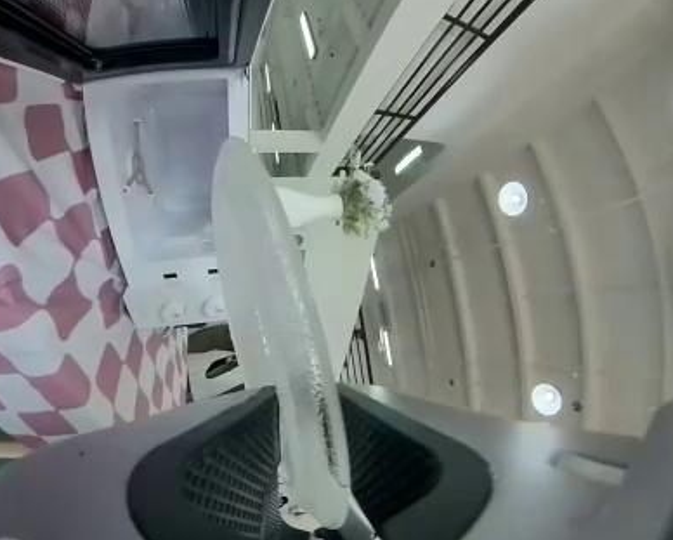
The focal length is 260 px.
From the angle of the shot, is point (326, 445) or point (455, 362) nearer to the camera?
point (326, 445)

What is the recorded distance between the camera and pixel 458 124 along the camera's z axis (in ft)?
11.520

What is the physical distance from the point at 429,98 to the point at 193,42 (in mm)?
3689

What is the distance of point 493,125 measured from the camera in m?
3.463

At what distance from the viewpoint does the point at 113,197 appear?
0.304 meters

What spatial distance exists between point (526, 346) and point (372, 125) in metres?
4.293

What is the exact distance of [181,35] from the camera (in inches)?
7.60

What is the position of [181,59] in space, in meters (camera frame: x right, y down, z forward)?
(-0.172, -0.243, 0.220)

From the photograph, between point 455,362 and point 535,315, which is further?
point 455,362

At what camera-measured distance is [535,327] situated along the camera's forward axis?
3745 millimetres

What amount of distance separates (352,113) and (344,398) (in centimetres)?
347.4

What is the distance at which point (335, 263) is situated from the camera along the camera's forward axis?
3.858 m

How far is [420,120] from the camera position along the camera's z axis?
11.351 feet

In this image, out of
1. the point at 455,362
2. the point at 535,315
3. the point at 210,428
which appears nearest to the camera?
the point at 210,428

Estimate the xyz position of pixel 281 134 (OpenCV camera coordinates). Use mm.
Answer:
(-695, -1791, 3171)

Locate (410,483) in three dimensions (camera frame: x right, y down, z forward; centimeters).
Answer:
(2.4, 6.4, 6.7)

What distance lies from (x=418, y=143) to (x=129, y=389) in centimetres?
473.3

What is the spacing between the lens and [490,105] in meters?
3.058

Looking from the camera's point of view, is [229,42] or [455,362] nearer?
[229,42]

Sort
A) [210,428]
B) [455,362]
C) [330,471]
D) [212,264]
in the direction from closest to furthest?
[210,428], [330,471], [212,264], [455,362]

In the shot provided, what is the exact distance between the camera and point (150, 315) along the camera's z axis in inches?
15.49

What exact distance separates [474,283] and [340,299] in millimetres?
2651

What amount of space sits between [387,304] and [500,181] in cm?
367.6
